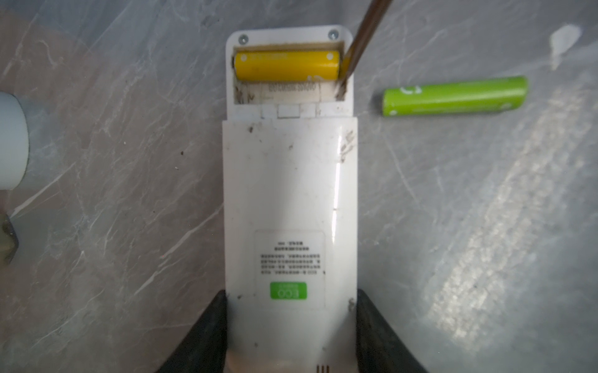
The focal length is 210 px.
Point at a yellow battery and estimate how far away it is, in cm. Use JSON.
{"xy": [293, 65], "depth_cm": 8.4}
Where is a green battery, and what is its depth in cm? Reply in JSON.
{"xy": [495, 95], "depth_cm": 7.1}
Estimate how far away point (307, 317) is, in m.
0.085
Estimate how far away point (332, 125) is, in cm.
8.1
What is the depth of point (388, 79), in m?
0.090
